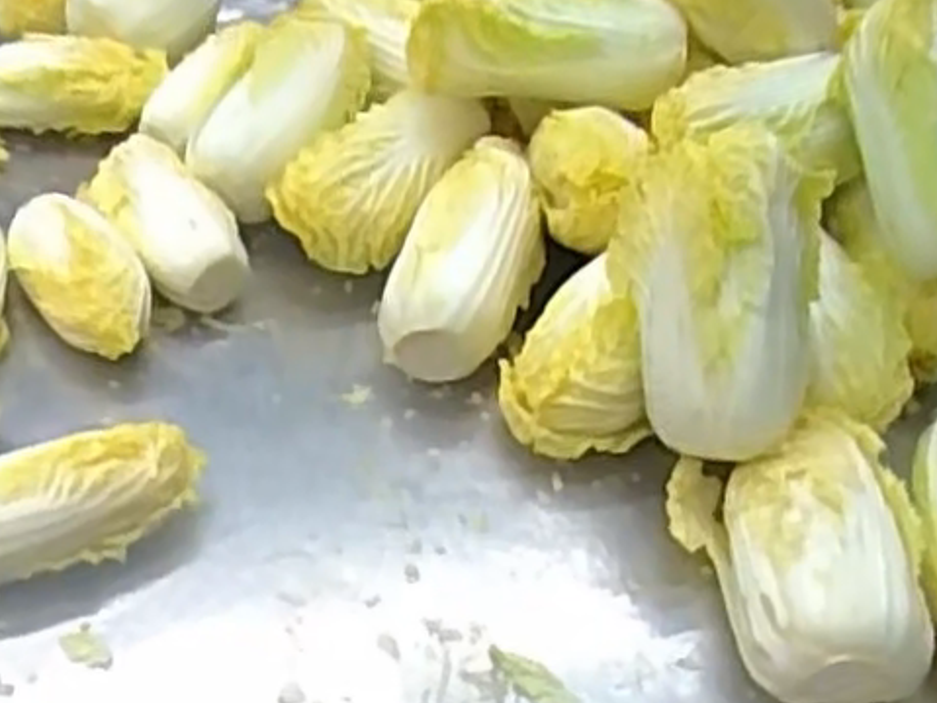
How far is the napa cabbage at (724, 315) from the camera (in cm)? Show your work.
Edges: (686, 137), (765, 453)
Real size ≈ 14.7 cm
Size in the image = √((765 - 686)² + (453 - 137)²) = 326 px
Focal length ≈ 1330 px
Depth = focal length · real size / size in the image = 1330 · 14.7 / 326 = 60.0 cm
